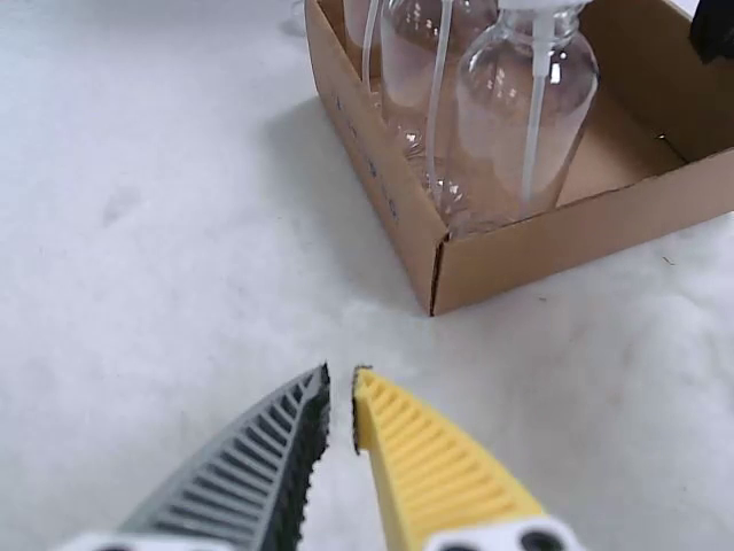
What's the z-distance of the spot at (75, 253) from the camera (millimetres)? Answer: 251 mm
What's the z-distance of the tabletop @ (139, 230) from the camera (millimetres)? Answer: 258 mm
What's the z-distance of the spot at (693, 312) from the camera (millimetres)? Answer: 227 mm
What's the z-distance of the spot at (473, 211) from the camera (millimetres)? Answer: 251 mm
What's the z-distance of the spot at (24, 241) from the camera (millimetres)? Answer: 255 mm
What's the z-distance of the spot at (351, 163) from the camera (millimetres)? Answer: 282 mm
